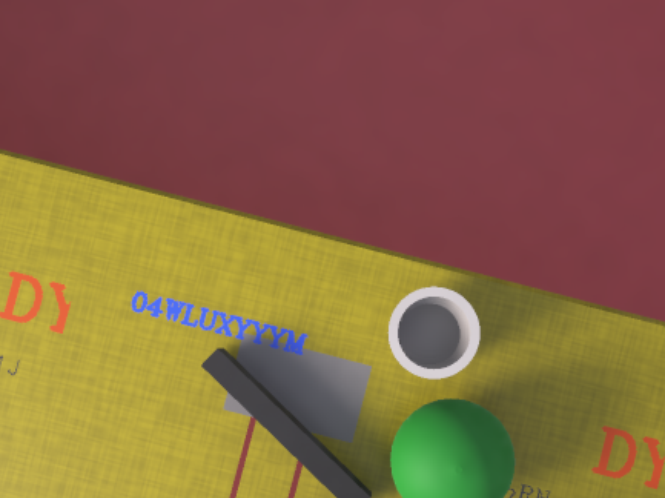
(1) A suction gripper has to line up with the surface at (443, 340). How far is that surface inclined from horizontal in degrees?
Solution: 0 degrees.
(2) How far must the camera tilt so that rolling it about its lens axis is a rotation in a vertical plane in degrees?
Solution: 82 degrees.
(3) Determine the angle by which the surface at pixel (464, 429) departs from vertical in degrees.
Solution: 53 degrees.
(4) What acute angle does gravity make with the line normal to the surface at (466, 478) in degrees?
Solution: 11 degrees.
